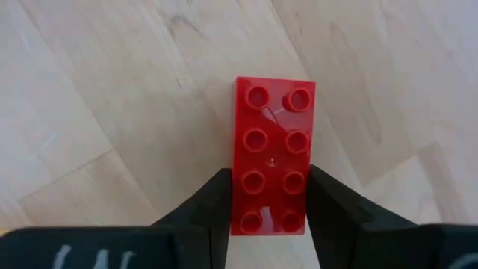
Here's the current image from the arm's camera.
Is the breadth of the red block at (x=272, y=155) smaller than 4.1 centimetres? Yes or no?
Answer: Yes
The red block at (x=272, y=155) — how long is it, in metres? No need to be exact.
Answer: around 0.06 metres
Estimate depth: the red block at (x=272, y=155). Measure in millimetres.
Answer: 90 millimetres.
